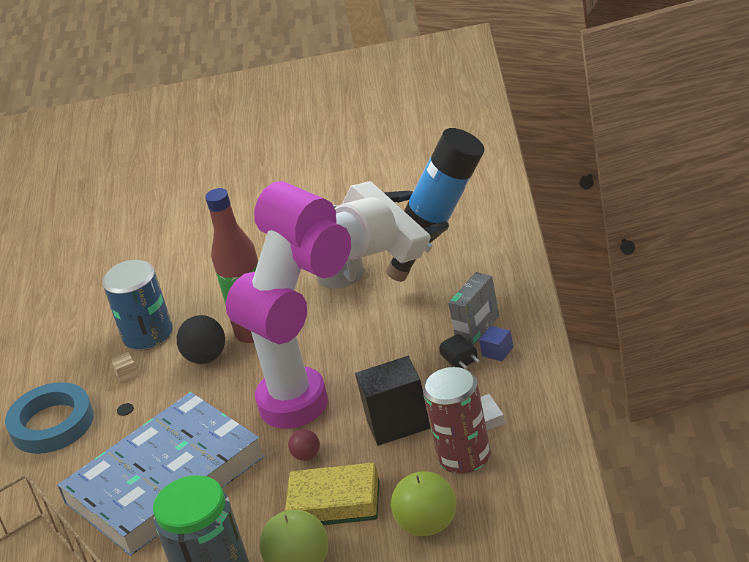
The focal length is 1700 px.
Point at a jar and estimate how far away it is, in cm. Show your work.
Location: (197, 522)
Endpoints: (159, 537), (232, 514)
Apparent size = √((232 − 159)² + (537 − 514)²) = 77 px
True size ≈ 8.5 cm
Depth = focal length × true size ÷ apparent size = 1700 × 8.5 ÷ 77 = 187.7 cm
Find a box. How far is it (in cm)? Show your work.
Location: (474, 307)
Endpoints: (454, 331), (493, 286)
Apparent size = √((493 − 454)² + (331 − 286)²) = 60 px
True size ≈ 8.1 cm
Depth = focal length × true size ÷ apparent size = 1700 × 8.1 ÷ 60 = 229.5 cm
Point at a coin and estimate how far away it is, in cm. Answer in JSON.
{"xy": [125, 409], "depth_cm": 228.4}
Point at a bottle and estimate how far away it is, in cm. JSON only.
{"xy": [440, 186], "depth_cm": 223.8}
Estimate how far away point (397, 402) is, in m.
2.10
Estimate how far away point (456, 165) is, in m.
2.22
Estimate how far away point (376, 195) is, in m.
2.23
